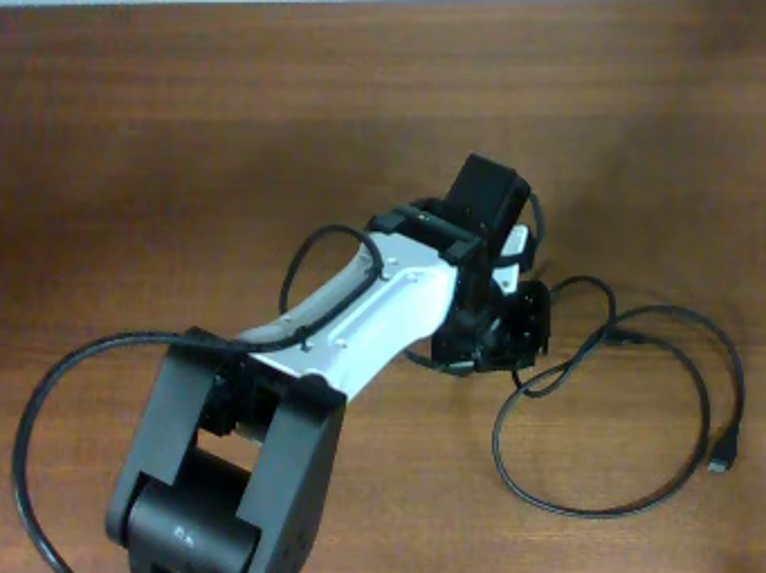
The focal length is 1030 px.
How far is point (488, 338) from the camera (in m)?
0.812
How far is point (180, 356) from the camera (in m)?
0.506
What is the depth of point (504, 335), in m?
0.824
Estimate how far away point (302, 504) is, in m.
0.505
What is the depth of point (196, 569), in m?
0.508
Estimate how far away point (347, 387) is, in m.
0.554
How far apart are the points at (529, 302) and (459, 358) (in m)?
0.074
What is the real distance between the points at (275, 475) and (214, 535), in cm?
4.5
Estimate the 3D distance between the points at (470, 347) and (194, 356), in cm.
34.1
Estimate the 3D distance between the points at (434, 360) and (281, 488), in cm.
37.1
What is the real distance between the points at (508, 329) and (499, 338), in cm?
1.1
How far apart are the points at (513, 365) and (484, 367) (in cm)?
2.4
